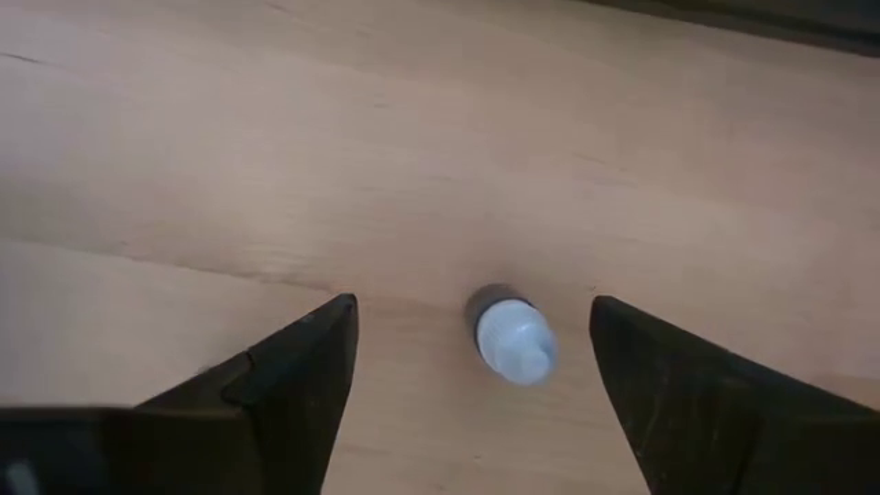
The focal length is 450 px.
How far away from the fingertips is the white ribbed cap at (514, 334) (centimeters)?
1.2 centimeters.
